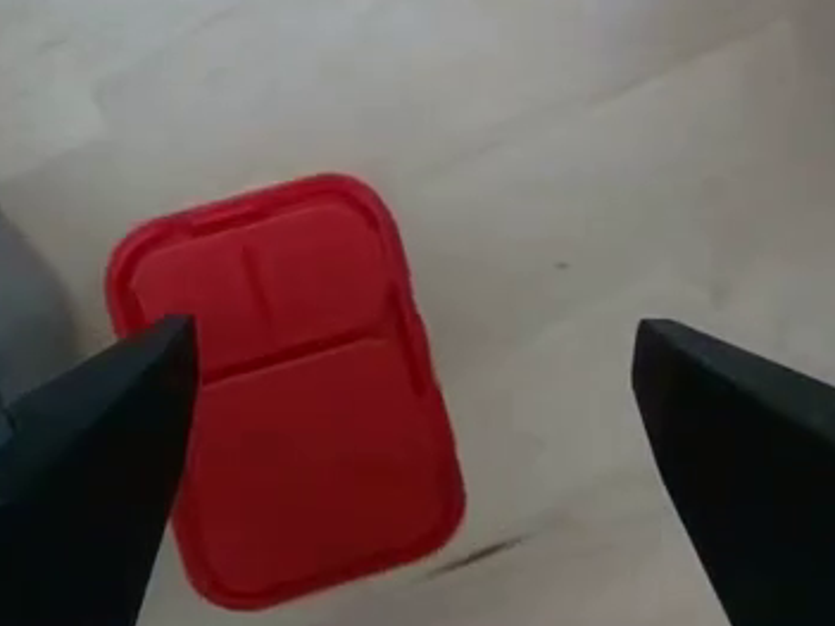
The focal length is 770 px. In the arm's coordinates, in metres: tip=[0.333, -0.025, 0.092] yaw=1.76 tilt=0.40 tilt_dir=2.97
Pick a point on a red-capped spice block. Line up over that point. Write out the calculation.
Red-capped spice block: at (324, 486)
Where the gripper would land: (371, 337)
Error right in the picture ≈ -0.008 m
Error up in the picture ≈ -0.023 m
Picture right, in the arm's axes = (cos(yaw), sin(yaw)) = (cos(1.76), sin(1.76)) = (-0.188, 0.982)
Picture up, in the arm's axes = (-sin(yaw), cos(yaw)) = (-0.982, -0.188)
Move = error right × picture right + error up × picture up = -0.008 × (-0.188, 0.982) + (-0.023) × (-0.982, -0.188) = (0.024, -0.004) m
New position = tip + move = (0.333, -0.025) + (0.024, -0.004) = (0.357, -0.029) m
Distance to move = √(0.024² + (-0.004)²) = 0.024 m
Lined up before moving (within 0.02 m)? 0.024 ≥ 0.02, so no
